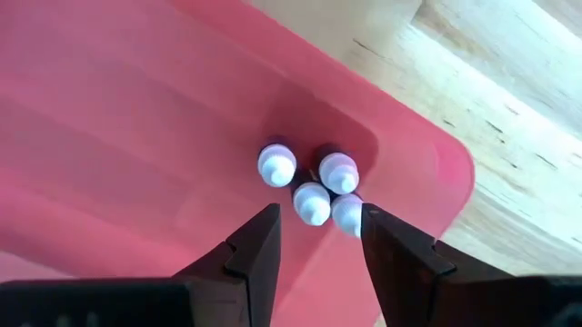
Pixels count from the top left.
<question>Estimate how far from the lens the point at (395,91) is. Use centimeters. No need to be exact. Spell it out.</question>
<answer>sixteen centimetres</answer>
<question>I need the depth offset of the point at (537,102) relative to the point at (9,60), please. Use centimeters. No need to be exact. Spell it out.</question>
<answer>three centimetres</answer>
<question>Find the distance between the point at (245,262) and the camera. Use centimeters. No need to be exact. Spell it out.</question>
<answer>six centimetres</answer>
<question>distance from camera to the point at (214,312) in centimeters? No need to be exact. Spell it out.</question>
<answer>four centimetres</answer>
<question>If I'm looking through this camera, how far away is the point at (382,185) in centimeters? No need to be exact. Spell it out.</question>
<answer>eighteen centimetres</answer>
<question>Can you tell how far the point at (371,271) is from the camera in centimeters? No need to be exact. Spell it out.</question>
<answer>nine centimetres</answer>
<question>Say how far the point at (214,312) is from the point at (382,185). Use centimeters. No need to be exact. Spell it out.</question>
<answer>fifteen centimetres</answer>
